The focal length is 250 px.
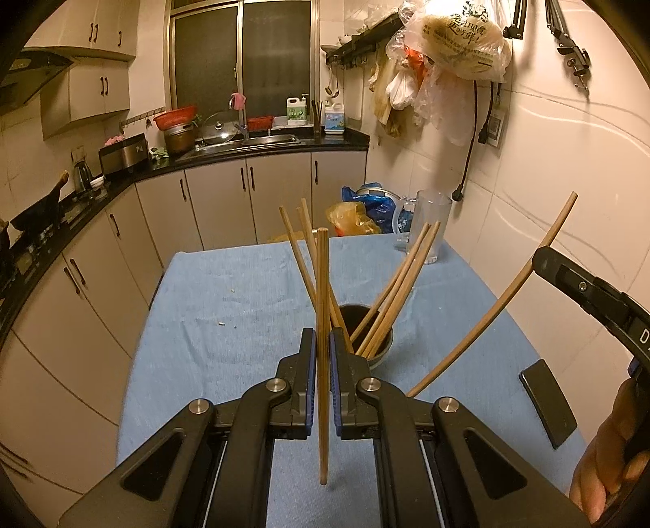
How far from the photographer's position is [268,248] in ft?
1.848

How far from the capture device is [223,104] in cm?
144.3

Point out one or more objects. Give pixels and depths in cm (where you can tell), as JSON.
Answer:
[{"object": "blue table cloth", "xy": [228, 309], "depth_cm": 41.4}, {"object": "black phone", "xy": [549, 402]}, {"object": "sink", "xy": [252, 142], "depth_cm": 134.3}, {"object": "dark cup", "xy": [384, 352], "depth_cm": 24.7}]

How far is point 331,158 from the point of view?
4.342ft

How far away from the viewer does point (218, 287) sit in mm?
458

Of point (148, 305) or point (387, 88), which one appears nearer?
point (387, 88)

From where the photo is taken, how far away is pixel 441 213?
45.7cm

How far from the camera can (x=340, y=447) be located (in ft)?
0.797

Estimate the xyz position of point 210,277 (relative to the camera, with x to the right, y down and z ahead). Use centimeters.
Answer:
(-23.4, 1.4, 48.0)

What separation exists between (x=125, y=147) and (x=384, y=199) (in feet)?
4.587

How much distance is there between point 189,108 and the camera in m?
1.205

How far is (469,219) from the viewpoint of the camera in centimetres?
65.5

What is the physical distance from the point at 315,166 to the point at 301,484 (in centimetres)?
140.4

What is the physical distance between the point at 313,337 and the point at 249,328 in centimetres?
30.2

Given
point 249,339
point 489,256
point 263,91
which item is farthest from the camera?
point 263,91

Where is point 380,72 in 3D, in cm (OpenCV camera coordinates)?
(26.1, -91.5, 86.6)

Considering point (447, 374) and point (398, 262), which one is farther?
point (398, 262)

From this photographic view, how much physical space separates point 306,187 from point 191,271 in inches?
41.34
